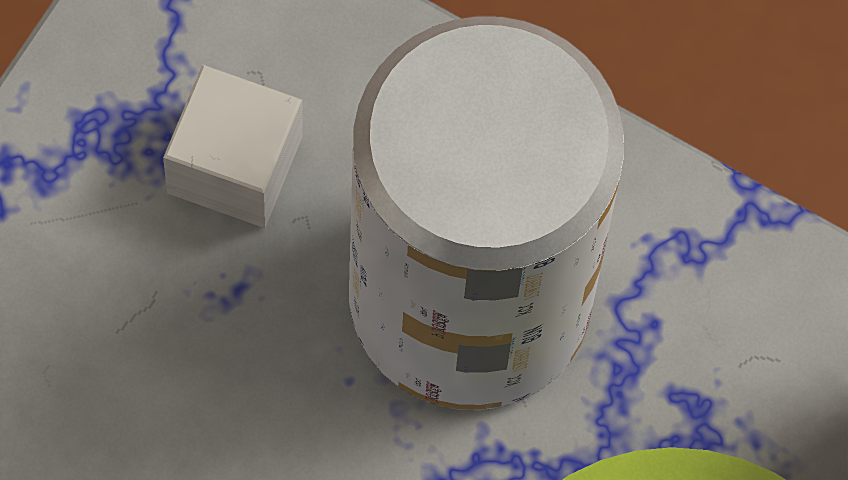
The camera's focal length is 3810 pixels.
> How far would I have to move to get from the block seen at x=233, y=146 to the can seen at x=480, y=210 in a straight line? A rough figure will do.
roughly 124mm
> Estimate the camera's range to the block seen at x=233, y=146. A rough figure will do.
roughly 1018mm
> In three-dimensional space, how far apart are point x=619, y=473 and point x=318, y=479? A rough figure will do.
roughly 82mm
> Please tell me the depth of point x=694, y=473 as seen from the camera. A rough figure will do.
roughly 996mm
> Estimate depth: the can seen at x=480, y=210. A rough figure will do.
roughly 915mm
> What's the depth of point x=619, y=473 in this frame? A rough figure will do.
roughly 995mm
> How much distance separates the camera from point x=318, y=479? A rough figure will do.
roughly 1018mm
